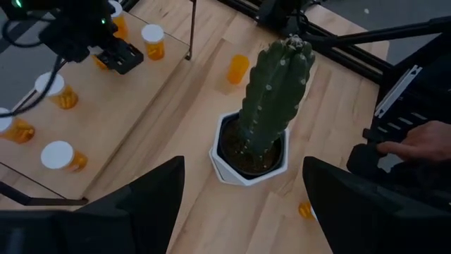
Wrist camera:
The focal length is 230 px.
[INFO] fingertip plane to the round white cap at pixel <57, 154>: 0.221 meters
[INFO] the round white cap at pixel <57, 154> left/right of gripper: left
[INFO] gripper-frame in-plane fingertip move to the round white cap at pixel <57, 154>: 0.277 meters left, 0.103 meters down
